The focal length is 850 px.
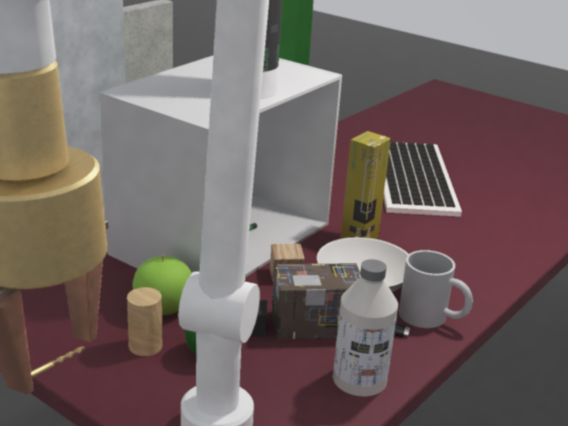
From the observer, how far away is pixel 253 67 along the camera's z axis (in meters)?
0.79

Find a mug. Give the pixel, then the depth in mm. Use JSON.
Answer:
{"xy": [430, 290], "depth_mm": 1151}

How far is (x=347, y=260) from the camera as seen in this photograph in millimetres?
1306

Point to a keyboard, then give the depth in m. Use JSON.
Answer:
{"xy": [419, 182], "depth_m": 1.569}

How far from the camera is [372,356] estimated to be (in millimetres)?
1012

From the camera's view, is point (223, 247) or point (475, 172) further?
point (475, 172)

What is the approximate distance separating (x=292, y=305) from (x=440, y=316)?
8.53 inches

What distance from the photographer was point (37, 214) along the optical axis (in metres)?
0.47

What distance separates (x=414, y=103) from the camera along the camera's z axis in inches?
79.11

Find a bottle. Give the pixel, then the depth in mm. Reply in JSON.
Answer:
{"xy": [366, 333], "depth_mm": 996}

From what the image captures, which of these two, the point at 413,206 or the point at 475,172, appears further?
the point at 475,172

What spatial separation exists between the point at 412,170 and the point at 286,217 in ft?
1.02

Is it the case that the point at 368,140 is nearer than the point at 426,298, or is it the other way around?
the point at 426,298

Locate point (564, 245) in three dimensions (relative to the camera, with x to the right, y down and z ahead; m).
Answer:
(0.465, 0.054, 1.419)

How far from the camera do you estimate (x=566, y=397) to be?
2.51m

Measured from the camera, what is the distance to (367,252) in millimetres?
1315

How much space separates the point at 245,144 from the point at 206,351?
235mm

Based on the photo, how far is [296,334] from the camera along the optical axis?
1.13m

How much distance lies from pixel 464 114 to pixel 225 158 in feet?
4.08

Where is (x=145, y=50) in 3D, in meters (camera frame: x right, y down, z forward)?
(-0.472, -0.555, 2.876)

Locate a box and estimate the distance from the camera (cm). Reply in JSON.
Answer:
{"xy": [365, 185], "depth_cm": 129.8}
